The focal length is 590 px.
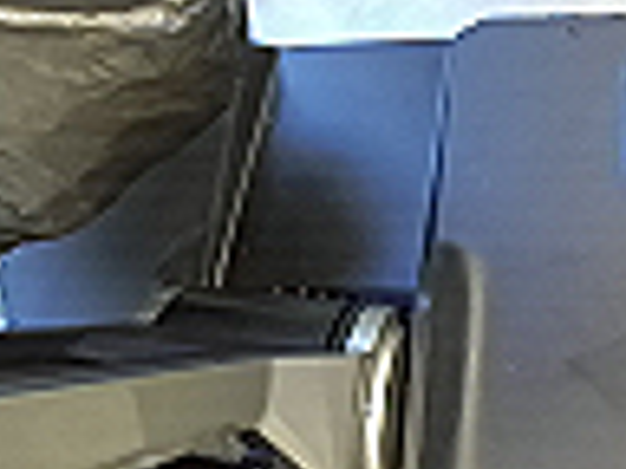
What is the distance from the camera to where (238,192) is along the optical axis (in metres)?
0.523

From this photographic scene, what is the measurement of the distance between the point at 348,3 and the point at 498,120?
1.597ft

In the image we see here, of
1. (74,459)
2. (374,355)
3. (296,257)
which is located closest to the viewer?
(74,459)

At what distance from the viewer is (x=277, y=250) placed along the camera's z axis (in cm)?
50.1

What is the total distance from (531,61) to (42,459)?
385 mm

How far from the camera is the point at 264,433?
27.3 centimetres

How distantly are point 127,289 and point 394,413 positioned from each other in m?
0.269

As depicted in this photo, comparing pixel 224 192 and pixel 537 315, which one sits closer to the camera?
pixel 537 315

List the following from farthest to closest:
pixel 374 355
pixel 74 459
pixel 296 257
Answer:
pixel 296 257, pixel 374 355, pixel 74 459

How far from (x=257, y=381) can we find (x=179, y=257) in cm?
28.0

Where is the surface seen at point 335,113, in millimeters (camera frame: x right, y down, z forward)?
(21, -108, 527)

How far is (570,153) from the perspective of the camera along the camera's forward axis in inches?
15.33

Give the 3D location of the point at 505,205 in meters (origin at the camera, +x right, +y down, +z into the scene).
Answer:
(0.132, -0.020, 0.395)

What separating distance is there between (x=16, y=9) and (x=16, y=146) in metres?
0.072

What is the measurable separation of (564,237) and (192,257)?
29.7cm

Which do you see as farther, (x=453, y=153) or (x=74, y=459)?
(x=453, y=153)

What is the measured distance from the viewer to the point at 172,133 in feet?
1.315

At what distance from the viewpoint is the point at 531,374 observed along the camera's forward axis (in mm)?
365

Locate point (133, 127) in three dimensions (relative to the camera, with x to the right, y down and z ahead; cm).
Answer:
(-10.8, -6.5, 36.7)

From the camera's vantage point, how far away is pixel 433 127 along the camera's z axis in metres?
0.480

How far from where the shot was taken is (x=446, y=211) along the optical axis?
406 millimetres

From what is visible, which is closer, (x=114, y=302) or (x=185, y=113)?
(x=185, y=113)

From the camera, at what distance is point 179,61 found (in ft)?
1.159
